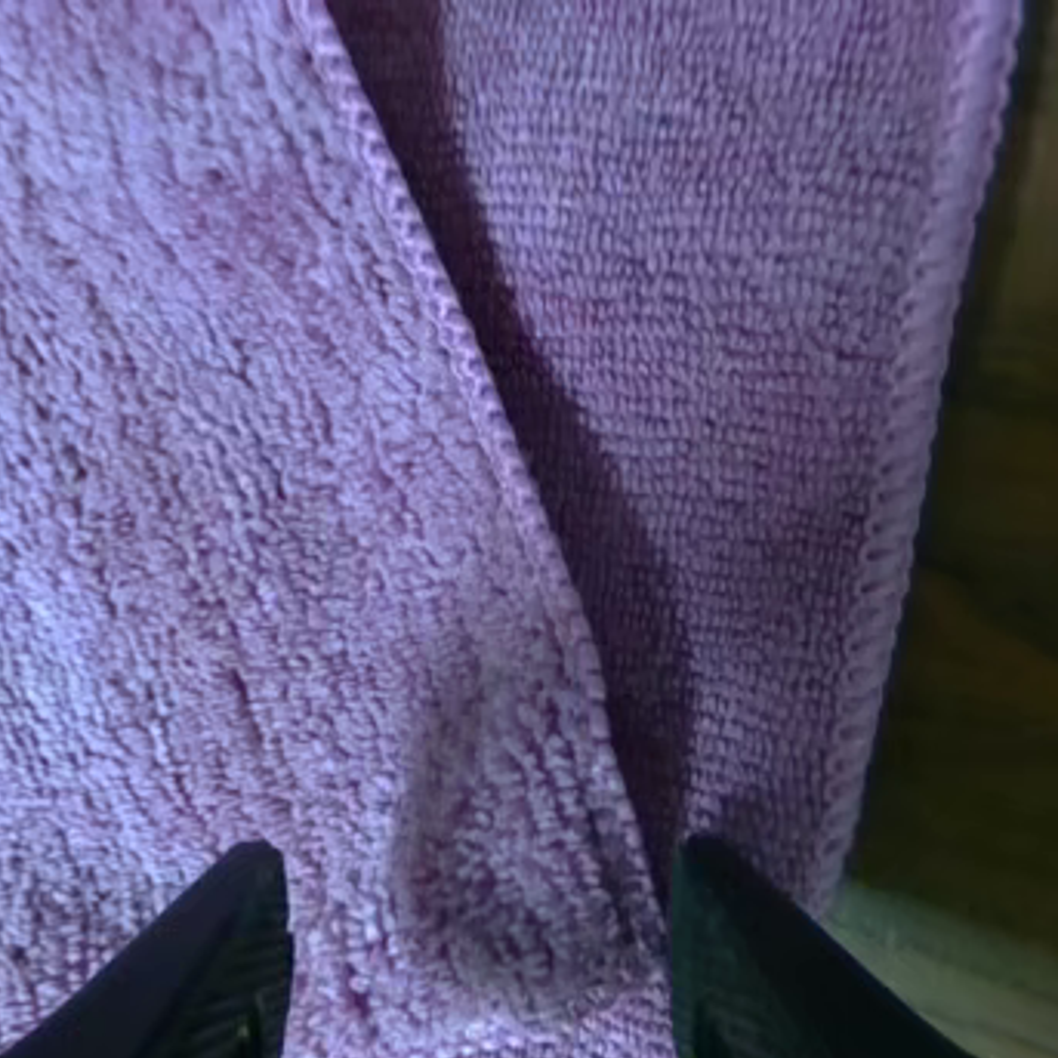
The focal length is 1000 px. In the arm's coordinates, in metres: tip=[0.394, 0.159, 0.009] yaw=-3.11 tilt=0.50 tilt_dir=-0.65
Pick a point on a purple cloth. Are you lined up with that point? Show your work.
Purple cloth: pixel (109, 587)
Spot straight below the gripper: (511, 866)
Offset right in the image ≈ -0.056 m
Offset up in the image ≈ 0.026 m
Image right, in the arm's axes = (cos(yaw), sin(yaw)) = (cos(-3.11), sin(-3.11)) = (-1.000, -0.032)
Image up, in the arm's axes = (-sin(yaw), cos(yaw)) = (0.032, -1.000)
Move = offset right × image right + offset up × image up = -0.056 × (-1.000, -0.032) + 0.026 × (0.032, -1.000) = (0.057, -0.024) m
Goal = tip + move = (0.394, 0.159) + (0.057, -0.024) = (0.451, 0.135) m
Length of the move = √(0.057² + (-0.024)²) = 0.062 m
Lined up (within 0.02 m)? 0.062 ≥ 0.02, so no
